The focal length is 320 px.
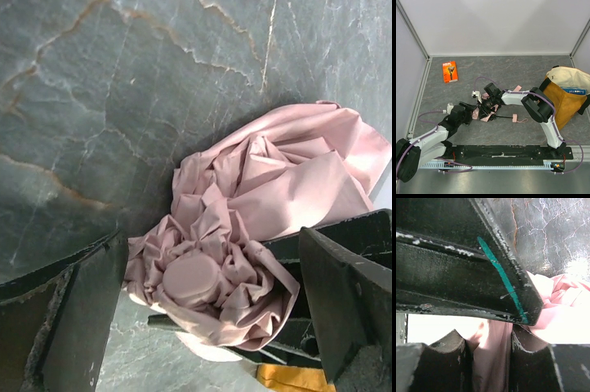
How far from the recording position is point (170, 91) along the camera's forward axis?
0.458 feet

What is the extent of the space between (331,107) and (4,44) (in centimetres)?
17.0

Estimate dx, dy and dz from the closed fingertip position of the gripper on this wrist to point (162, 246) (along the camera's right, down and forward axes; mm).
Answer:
(-21, 2, -10)

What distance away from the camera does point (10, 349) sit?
0.068m

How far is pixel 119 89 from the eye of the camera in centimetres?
12.0

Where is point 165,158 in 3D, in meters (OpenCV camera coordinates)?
(-0.014, -0.018, 0.154)

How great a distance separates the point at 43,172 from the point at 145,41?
0.199 feet

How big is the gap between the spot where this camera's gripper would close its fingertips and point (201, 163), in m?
0.040

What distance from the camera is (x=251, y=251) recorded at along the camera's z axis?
0.435ft

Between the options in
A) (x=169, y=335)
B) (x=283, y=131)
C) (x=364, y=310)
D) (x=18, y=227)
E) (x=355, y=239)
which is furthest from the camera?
(x=169, y=335)

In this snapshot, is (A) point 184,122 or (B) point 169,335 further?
(B) point 169,335

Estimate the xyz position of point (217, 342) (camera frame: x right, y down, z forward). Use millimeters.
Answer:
(9, 58, 125)

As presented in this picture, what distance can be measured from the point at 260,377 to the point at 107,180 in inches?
19.95

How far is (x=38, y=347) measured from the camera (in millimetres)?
79

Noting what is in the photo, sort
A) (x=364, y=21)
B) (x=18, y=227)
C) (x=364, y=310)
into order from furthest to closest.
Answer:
(x=364, y=21)
(x=18, y=227)
(x=364, y=310)

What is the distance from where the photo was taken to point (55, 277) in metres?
0.092

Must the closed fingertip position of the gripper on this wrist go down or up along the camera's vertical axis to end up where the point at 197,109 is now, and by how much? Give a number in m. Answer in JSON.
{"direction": "up", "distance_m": 0.062}

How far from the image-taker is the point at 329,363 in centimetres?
10.7

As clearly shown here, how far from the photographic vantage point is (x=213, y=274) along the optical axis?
0.126 metres

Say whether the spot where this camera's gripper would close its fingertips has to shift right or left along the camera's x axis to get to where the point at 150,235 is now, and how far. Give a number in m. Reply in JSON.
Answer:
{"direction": "left", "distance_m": 0.027}

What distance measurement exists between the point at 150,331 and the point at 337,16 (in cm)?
26.0

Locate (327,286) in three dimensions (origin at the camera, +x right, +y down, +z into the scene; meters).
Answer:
(0.046, 0.031, 0.108)

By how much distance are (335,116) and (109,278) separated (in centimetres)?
15.6

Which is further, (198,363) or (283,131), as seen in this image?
(198,363)

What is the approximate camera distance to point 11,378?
71mm

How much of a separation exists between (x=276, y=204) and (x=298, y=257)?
2.9 cm

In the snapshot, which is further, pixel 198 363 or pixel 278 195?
pixel 198 363
